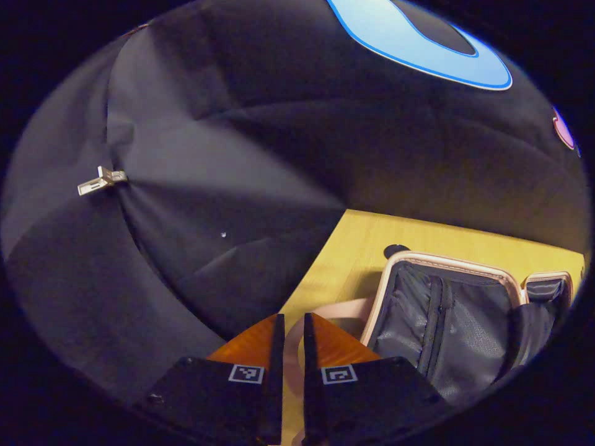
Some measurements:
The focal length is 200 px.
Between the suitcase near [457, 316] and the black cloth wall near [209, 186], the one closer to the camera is the suitcase.
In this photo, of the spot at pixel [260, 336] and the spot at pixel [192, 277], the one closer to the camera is the spot at pixel [260, 336].
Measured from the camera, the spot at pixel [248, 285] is 45.4 cm away.
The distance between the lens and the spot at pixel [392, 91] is 19.5 cm.
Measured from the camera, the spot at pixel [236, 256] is 47.5 cm away.
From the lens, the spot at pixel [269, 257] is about 48.7 cm away.
